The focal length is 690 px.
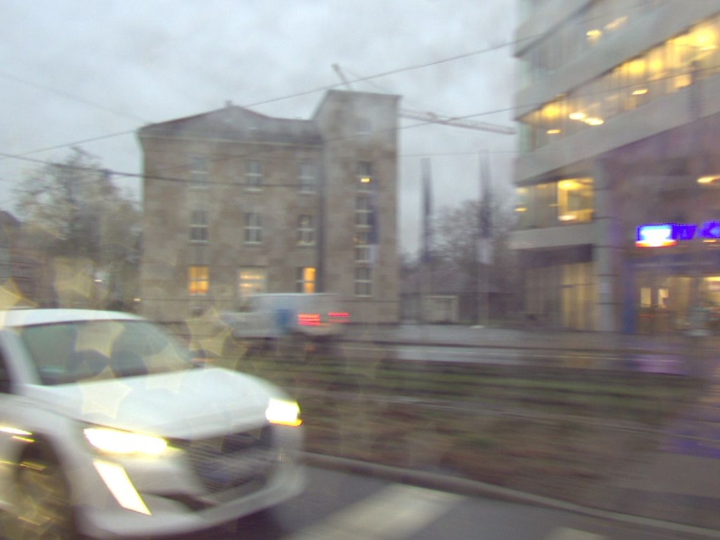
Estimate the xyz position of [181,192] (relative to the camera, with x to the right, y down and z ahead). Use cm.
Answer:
(-1181, -496, 4592)

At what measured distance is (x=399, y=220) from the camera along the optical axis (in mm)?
48030

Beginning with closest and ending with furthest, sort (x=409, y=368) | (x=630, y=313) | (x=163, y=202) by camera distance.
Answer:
(x=409, y=368) < (x=630, y=313) < (x=163, y=202)

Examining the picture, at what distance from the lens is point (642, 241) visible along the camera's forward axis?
34.0 meters

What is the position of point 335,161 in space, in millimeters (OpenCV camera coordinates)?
(-1648, -7130, 46944)

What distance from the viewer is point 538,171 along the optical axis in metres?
37.5

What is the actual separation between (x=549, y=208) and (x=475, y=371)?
25.1 m

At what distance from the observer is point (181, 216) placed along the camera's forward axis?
4584cm

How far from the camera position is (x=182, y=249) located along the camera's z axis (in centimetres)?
4569

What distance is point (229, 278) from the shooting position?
4634cm

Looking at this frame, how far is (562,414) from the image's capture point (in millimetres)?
8832

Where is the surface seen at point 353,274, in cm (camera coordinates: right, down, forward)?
(-45, 29, 4675)

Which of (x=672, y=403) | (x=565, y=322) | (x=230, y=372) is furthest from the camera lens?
(x=565, y=322)

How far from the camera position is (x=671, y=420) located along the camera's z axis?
8246 millimetres

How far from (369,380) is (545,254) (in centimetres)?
3043

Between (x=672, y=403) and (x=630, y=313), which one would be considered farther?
(x=630, y=313)

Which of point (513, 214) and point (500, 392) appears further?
point (513, 214)

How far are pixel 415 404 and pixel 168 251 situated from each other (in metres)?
38.3

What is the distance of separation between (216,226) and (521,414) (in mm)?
39471

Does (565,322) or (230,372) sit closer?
(230,372)

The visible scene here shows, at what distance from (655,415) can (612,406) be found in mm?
953

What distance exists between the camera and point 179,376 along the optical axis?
4.84m

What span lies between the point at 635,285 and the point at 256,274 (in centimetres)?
2489
